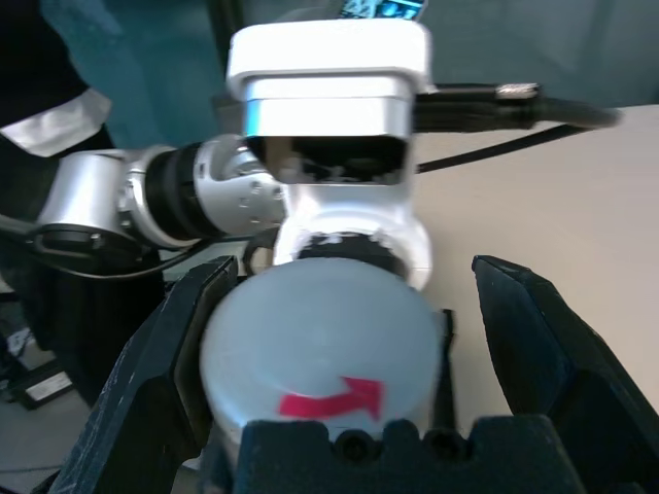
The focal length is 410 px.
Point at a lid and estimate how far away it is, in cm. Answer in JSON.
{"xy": [320, 341], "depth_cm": 9.0}
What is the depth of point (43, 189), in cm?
25.2
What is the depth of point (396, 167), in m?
0.122
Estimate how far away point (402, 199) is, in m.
0.163
